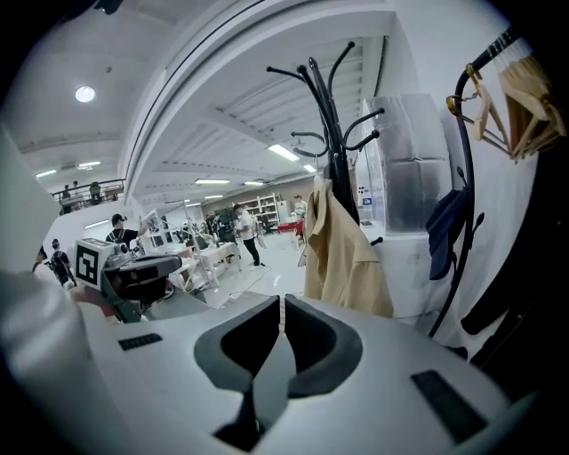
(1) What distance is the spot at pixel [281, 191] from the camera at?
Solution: 4.75 m
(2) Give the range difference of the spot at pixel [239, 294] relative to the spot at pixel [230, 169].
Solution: -1.79 m
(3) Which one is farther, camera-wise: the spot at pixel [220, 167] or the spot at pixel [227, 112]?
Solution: The spot at pixel [220, 167]
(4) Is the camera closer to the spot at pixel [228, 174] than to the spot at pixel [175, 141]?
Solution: No
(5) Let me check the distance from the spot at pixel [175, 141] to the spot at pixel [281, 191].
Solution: 3.54 m
